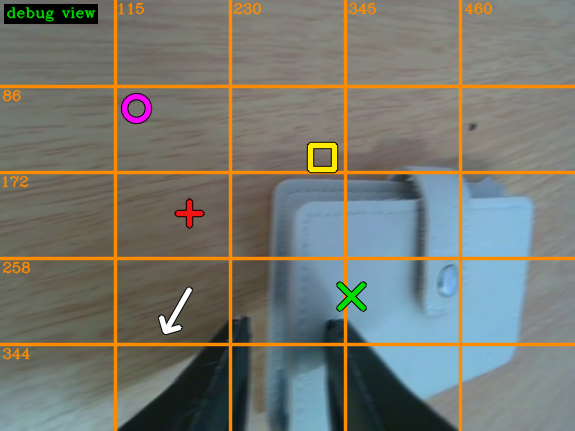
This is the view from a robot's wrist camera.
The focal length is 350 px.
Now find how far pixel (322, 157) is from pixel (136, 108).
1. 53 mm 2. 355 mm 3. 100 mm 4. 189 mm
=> 1
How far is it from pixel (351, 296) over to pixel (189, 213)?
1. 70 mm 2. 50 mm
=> 2
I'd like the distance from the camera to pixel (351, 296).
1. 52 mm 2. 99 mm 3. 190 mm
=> 2
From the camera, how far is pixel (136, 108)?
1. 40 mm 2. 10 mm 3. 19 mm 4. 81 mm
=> 4
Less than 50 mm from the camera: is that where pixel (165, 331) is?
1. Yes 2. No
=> 2
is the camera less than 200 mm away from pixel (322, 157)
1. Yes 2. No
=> 1
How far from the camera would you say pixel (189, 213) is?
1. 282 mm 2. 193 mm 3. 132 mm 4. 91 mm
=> 4
